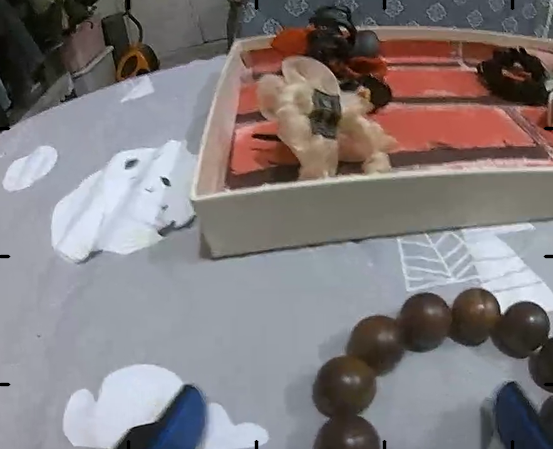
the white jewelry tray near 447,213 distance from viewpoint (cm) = 15.7
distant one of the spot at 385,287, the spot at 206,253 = spot at 206,253
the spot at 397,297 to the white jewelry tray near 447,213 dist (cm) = 4.6
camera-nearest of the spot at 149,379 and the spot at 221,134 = spot at 149,379
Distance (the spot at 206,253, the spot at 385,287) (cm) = 8.2
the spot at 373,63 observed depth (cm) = 25.7
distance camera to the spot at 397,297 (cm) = 14.3
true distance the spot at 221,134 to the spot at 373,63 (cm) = 12.3
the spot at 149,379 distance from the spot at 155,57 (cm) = 319.9
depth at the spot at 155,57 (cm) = 283.0
